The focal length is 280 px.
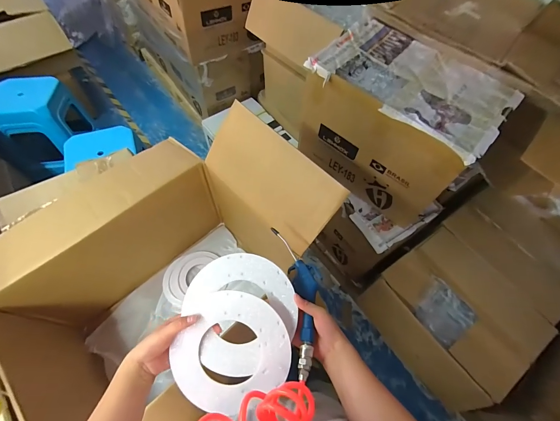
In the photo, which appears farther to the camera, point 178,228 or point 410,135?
point 178,228

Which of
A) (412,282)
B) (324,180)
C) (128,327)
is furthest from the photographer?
(412,282)

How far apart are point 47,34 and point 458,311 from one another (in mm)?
2325

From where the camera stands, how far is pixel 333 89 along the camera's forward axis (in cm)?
82.9

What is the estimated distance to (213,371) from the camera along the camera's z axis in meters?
0.45

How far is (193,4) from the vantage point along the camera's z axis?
121.8 centimetres

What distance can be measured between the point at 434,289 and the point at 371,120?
0.71 m

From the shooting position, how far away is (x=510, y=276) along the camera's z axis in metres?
1.05

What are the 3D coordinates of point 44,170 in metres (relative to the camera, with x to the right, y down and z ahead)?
(-1.240, -0.209, 1.474)

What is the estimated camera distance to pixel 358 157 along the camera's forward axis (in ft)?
3.09

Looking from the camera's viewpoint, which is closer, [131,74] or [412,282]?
[412,282]

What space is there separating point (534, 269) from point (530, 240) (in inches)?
4.40

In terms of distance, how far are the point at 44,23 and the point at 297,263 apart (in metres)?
1.87

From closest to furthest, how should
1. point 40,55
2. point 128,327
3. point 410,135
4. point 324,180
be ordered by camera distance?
1. point 324,180
2. point 410,135
3. point 128,327
4. point 40,55

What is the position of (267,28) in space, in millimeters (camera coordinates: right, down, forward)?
(-57, -844, 1298)

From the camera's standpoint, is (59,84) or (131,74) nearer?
(59,84)

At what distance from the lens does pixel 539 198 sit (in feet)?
3.83

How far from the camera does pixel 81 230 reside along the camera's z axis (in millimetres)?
711

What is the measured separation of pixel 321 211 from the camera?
633mm

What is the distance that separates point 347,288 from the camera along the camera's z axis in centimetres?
139.9

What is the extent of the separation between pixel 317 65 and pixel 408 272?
33.01 inches

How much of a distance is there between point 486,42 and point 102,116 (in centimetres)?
210.5

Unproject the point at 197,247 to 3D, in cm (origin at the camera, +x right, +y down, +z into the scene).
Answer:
(-32.1, 14.3, 109.5)
